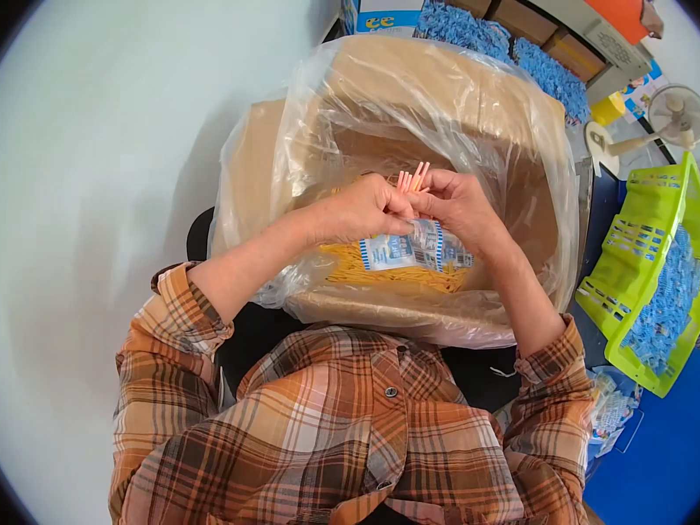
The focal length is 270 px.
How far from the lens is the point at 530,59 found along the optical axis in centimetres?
73.5

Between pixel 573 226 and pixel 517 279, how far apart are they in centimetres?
15.1

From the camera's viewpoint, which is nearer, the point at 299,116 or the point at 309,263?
the point at 299,116

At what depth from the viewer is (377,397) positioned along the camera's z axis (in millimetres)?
236

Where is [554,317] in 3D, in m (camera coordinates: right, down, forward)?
(0.227, 0.061, 0.231)

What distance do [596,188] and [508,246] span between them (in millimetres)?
337

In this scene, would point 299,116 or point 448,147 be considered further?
point 448,147

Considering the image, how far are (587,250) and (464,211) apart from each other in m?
0.320

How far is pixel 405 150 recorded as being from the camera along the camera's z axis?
1.480 ft

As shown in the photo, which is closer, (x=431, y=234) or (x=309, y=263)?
(x=431, y=234)

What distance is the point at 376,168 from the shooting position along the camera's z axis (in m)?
0.477

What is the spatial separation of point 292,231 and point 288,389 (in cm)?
14.2

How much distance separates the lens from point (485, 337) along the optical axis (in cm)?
31.3

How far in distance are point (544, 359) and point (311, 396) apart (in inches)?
9.66

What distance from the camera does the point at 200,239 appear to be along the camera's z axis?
37.8cm

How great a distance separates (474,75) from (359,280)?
0.411 metres

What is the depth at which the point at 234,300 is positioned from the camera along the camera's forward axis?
24.3 cm

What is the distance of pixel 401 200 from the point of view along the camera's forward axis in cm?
27.9

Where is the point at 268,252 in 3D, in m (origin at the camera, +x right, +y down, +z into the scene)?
(-0.076, -0.010, 0.244)

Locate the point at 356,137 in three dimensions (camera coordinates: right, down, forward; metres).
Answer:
(0.009, -0.188, 0.375)

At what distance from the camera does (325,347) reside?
327mm
